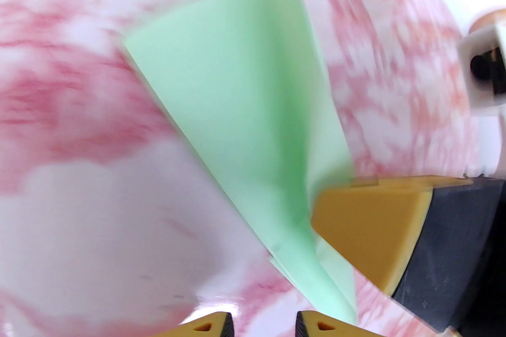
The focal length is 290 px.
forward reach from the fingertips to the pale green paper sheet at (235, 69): 5.1 cm
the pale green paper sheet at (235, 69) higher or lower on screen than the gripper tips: higher
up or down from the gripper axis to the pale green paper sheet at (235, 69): up
